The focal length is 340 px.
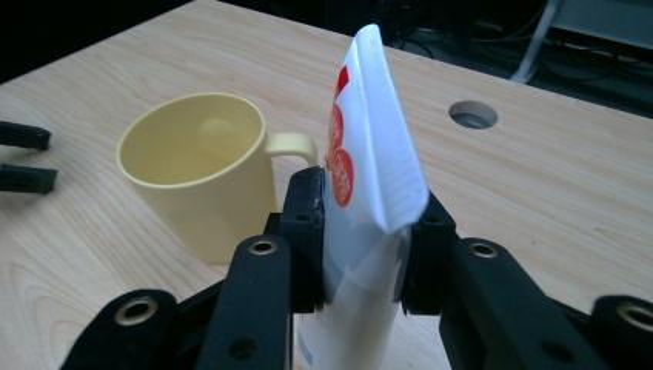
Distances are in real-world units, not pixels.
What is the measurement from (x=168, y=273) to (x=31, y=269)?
111 millimetres

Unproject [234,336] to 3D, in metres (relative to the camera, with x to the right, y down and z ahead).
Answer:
(-0.014, 0.023, 0.050)

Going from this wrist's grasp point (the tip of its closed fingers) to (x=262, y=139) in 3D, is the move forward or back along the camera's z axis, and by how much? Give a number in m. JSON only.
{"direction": "forward", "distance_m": 0.081}

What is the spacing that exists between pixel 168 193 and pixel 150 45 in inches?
17.08

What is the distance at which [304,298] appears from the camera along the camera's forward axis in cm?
8.2

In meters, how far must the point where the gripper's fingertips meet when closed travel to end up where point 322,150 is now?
0.220

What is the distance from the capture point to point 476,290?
0.062m

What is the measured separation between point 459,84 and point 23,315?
17.82 inches

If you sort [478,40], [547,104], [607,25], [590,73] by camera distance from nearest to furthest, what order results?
1. [547,104]
2. [607,25]
3. [590,73]
4. [478,40]

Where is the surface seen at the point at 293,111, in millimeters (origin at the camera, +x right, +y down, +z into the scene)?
(-36, -81, 373)

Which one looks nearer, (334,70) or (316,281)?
(316,281)

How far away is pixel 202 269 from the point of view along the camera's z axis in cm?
25.1

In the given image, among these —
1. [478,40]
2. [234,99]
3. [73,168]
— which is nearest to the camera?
[234,99]

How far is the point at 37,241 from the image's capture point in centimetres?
27.6

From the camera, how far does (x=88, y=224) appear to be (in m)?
0.285

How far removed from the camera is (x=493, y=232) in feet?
0.843

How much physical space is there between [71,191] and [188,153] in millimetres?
155

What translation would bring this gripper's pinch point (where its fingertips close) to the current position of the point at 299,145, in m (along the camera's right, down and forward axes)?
(-0.025, -0.030, 0.091)

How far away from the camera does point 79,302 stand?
0.239 metres

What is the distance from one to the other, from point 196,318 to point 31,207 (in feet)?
1.106

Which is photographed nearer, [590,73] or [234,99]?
[234,99]

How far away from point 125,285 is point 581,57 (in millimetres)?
1988

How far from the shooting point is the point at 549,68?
1.510 m

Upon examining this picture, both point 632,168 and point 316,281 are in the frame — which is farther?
point 632,168

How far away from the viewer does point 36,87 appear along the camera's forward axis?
439mm

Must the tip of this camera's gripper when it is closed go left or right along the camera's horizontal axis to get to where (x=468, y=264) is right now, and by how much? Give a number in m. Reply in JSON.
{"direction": "right", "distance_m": 0.020}

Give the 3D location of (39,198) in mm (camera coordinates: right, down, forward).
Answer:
(-266, 12, 308)
